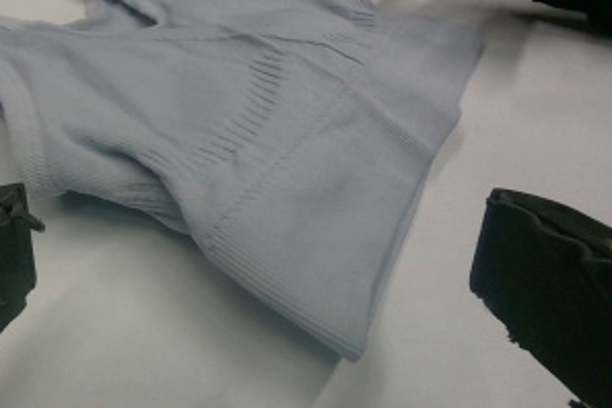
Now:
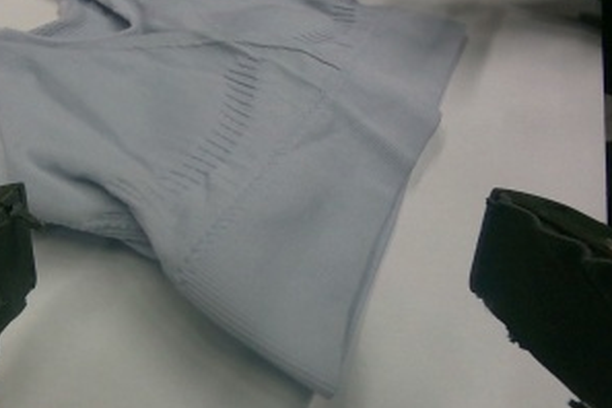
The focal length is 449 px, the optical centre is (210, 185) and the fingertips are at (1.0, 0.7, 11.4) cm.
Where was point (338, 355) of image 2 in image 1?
[364, 322]
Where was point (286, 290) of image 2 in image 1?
[311, 260]
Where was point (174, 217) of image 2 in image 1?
[204, 187]
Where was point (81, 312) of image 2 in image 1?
[110, 282]
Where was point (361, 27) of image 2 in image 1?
[380, 31]
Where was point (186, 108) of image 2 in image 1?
[213, 93]
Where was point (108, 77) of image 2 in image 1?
[138, 64]
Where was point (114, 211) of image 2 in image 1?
[145, 182]
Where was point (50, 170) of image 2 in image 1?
[84, 143]
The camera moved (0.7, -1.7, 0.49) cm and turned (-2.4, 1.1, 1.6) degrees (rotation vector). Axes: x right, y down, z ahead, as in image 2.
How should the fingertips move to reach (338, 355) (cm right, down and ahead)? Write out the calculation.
Match in image 1: (364, 322)
Lens distortion: small
Corrected for the turn = (364, 322) rotated by (2.4, -1.1, -1.6) degrees = (356, 297)
Disparity in y = 297 - 355 = -58 px
Pixels from centre = 297 - 185 = 112 px
Depth = (focal length · move down - pixels from centre · move ahead) / disparity = (449 · (-1.7) - 112 · 0.49) / (-58) = (-763.3 - 54.88) / (-58) = -818.18 / (-58) = 14.1 cm
Right of the camera = (x - centre x) · depth / focal length = (338 - 210) · 14.1 / 449 = 4.0 cm
Down from the camera = (y - centre y) · depth / focal length = (355 - 185) · 14.1 / 449 = 5.3 cm
Offset = (right, down, depth) - fingertips = (4.0, 5.3, 14.1) - (1.0, 0.7, 11.4) = (3.0, 4.6, 2.7) cm
If I closed now, would that point be between the fingertips? no
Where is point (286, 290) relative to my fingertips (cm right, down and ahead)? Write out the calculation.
Match in image 1: (311, 260)
Lens distortion: small
Corrected for the turn = (311, 260) rotated by (2.4, -1.1, -1.6) degrees = (303, 238)
Disparity in y = 238 - 290 = -52 px
Pixels from centre = 238 - 185 = 53 px
Depth = (focal length · move down - pixels from centre · move ahead) / disparity = (449 · (-1.7) - 53 · 0.49) / (-52) = (-763.3 - 25.97) / (-52) = -789.27 / (-52) = 15.2 cm
Right of the camera = (x - centre x) · depth / focal length = (286 - 210) · 15.2 / 449 = 2.6 cm
Down from the camera = (y - centre y) · depth / focal length = (290 - 185) · 15.2 / 449 = 3.6 cm
Offset = (right, down, depth) - fingertips = (2.6, 3.6, 15.2) - (1.0, 0.7, 11.4) = (1.6, 2.9, 3.8) cm
If I closed now, would that point be between the fingertips? no
